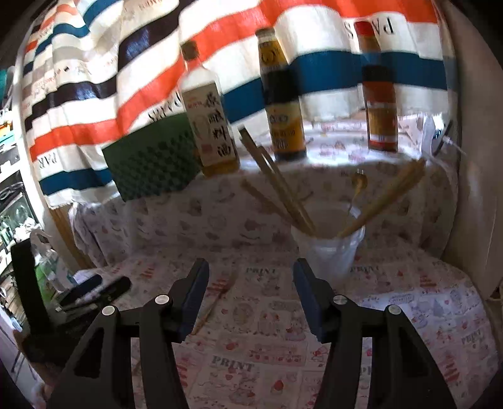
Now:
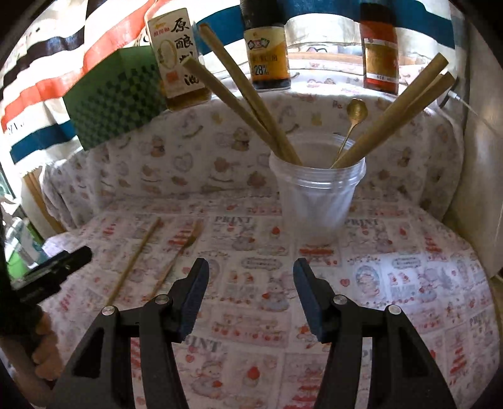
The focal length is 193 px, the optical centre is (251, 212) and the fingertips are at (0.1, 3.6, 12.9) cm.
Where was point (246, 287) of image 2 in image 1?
[273, 323]
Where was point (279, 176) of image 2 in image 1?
[298, 243]
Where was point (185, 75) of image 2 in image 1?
[218, 147]
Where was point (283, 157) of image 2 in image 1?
[301, 229]
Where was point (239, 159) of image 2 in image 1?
[266, 220]
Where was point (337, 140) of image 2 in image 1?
[344, 206]
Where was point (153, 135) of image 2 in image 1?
[191, 197]
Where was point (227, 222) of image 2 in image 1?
[256, 273]
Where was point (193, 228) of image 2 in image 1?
[228, 278]
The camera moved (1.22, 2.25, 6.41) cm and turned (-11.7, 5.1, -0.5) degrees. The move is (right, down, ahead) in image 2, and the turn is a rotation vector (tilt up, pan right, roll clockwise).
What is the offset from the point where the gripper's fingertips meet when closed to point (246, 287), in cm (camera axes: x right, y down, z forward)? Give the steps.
Same point in image 1: (273, 323)
Lens distortion: too large to triangulate
Depth by eye ≈ 18.6 cm
Right of the camera ≈ -0.5 cm
Down from the camera ≈ 7.6 cm
Offset = (right, down, depth) − fingertips = (-0.5, 7.6, 18.6) − (0.1, 3.6, 12.9) = (-0.6, 4.0, 5.7) cm
Is that point where the fingertips would close? no
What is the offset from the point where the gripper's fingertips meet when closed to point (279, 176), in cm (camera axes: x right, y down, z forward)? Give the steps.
Same point in image 1: (298, 243)
Lens distortion: too large to triangulate
Depth by eye ≈ 16.8 cm
Right of the camera = (x − centre x) × depth / focal length = (279 − 251) × 16.8 / 193 = 2.4 cm
Down from the camera = (y − centre y) × depth / focal length = (176 − 212) × 16.8 / 193 = -3.1 cm
Offset = (right, down, depth) − fingertips = (2.4, -3.1, 16.8) − (0.1, 3.6, 12.9) = (2.3, -6.7, 3.9) cm
Is that point where the fingertips would close? no
